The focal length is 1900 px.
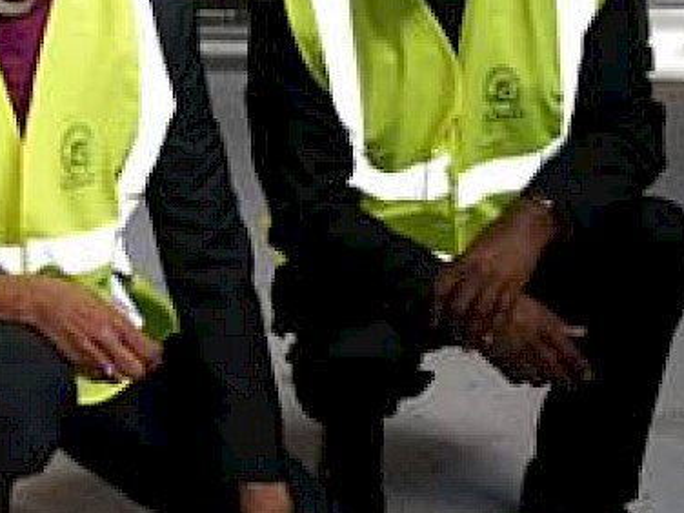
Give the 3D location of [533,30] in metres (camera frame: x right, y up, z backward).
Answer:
(0.21, 0.24, -2.05)

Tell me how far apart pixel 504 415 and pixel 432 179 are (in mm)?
721

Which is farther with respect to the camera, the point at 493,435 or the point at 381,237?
the point at 493,435

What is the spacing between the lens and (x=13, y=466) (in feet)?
5.61

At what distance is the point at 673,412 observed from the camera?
8.86 ft

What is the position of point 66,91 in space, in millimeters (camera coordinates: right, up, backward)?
(-263, 157, -1801)

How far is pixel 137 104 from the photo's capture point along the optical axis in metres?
1.84

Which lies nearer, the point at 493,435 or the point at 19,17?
the point at 19,17

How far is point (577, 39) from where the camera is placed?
2.06 meters

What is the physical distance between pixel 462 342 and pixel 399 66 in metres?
0.31

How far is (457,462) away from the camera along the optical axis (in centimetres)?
249

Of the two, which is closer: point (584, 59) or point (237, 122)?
point (584, 59)

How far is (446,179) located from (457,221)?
0.05 meters

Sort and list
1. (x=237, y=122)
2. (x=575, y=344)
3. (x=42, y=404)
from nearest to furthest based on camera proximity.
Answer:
(x=42, y=404), (x=575, y=344), (x=237, y=122)

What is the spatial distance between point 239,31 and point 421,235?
7.11m

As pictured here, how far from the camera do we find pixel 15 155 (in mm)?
1797

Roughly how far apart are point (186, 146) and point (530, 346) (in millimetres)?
394

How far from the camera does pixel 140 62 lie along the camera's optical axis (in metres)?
1.83

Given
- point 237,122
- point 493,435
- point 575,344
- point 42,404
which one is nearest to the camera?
point 42,404

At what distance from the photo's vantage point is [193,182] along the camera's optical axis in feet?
6.21

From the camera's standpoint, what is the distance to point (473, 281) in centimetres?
192

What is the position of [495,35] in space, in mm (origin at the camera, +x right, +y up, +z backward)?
(165, 237, -2045)

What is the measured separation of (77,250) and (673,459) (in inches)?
38.8
